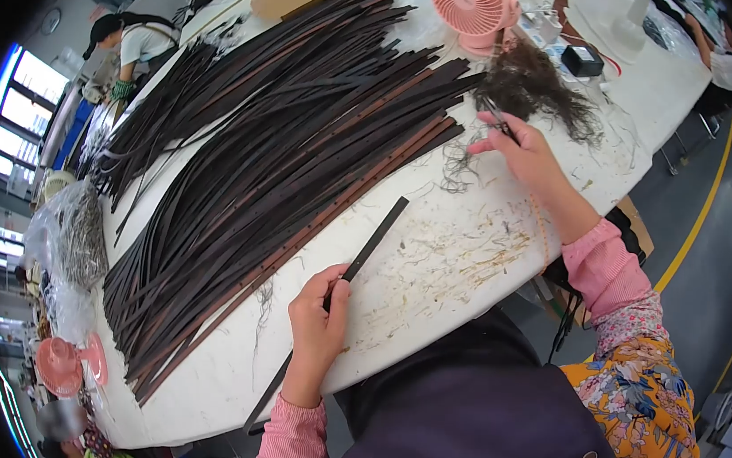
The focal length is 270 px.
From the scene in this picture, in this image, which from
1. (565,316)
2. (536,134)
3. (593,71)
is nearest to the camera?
(536,134)

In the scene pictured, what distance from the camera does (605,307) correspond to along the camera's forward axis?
0.23 metres

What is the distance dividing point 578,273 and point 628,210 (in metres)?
0.51

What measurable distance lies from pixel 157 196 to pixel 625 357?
86.6cm

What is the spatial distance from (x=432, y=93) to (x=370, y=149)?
13.9 cm

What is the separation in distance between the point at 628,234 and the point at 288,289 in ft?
2.52

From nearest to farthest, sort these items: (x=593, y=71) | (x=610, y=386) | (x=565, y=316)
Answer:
(x=610, y=386), (x=593, y=71), (x=565, y=316)

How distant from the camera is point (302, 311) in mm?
285

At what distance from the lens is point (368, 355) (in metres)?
0.33

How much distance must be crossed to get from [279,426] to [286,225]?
27.9 cm

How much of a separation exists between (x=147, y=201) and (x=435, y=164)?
26.57 inches

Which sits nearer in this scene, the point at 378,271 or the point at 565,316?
the point at 378,271

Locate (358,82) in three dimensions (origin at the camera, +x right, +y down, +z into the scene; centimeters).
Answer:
(-1.5, -24.6, 41.1)

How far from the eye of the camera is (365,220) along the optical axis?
1.228ft

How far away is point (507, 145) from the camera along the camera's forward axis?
0.28 m

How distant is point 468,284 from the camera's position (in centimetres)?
32.0

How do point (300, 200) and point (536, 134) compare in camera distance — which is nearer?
point (536, 134)

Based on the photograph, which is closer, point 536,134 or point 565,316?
point 536,134

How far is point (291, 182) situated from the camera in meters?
0.40

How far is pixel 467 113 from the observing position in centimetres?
37.5

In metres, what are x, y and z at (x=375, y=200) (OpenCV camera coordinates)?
(0.014, -0.040, 0.379)

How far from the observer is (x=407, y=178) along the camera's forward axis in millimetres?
375

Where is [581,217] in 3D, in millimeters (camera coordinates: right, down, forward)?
(250, -17, 244)
